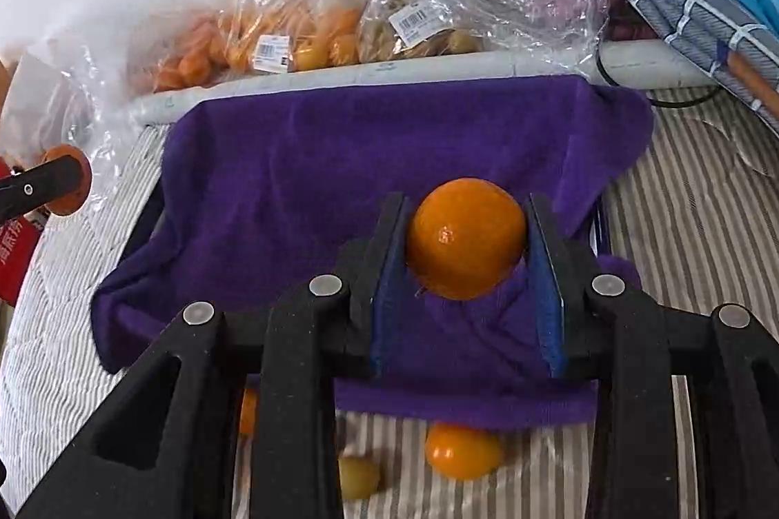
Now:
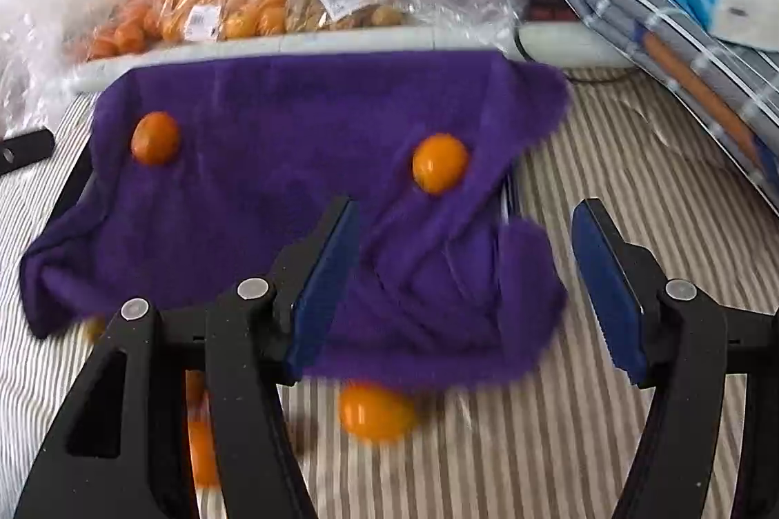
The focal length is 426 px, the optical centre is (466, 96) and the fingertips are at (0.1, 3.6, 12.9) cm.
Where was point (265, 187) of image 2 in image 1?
[346, 218]
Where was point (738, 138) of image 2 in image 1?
out of view
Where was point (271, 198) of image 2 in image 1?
[353, 229]
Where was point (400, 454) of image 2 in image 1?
[483, 489]
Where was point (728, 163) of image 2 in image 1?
out of view
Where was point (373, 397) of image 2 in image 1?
[461, 437]
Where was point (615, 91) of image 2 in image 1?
[698, 112]
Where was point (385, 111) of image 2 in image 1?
[467, 139]
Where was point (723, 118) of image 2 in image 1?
out of view
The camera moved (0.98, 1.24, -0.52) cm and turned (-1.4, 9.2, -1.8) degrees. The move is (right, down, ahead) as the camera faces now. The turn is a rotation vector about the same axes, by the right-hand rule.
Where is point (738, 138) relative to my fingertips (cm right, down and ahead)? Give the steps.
Same point in image 1: out of view, so can't triangulate
Depth by eye ≈ 22.3 cm
Right of the camera ≈ 16.7 cm
Down from the camera ≈ 2.6 cm
From the fingertips = (right, down, depth) − fingertips = (16.7, 2.6, 22.3) − (0.1, 3.6, 12.9) = (16.6, -1.0, 9.4) cm
If I closed now, would that point be between the fingertips? no
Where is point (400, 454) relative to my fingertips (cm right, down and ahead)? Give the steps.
Same point in image 1: (483, 489)
Lens distortion: too large to triangulate
Depth by eye ≈ 14.3 cm
Right of the camera ≈ -3.1 cm
Down from the camera ≈ 16.6 cm
From the fingertips = (right, down, depth) − fingertips = (-3.1, 16.6, 14.3) − (0.1, 3.6, 12.9) = (-3.2, 13.0, 1.4) cm
If I closed now, would that point be between the fingertips? no
